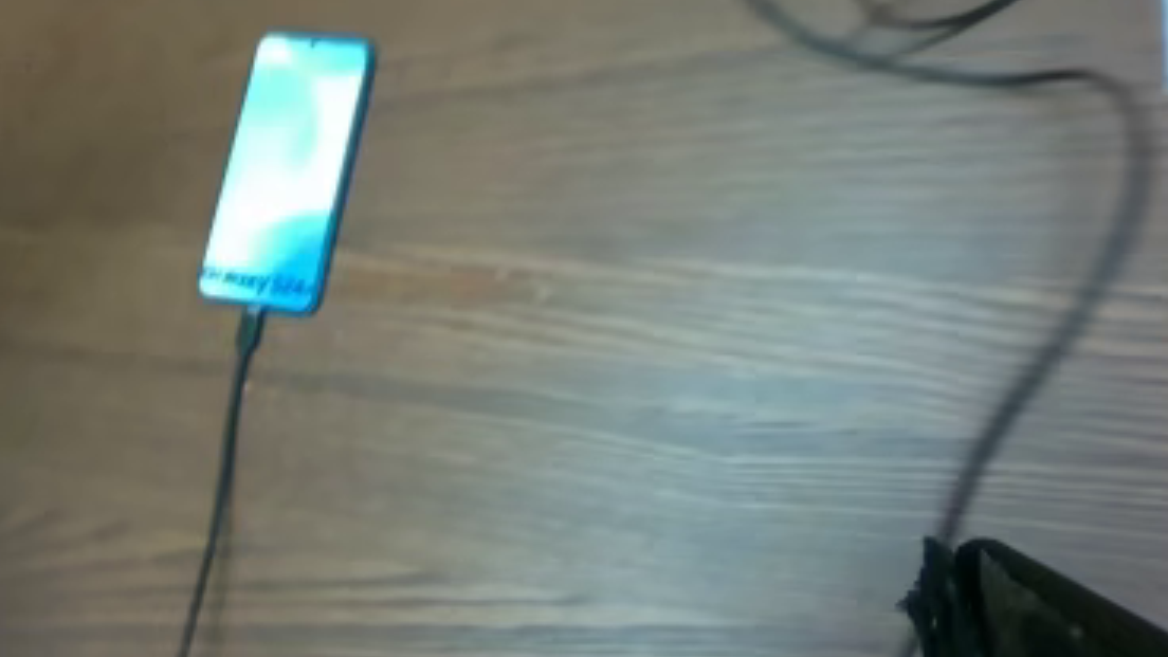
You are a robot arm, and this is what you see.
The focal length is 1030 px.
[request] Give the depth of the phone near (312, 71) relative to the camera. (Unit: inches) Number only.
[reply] 23.3
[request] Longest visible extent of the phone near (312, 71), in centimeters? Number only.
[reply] 15.8
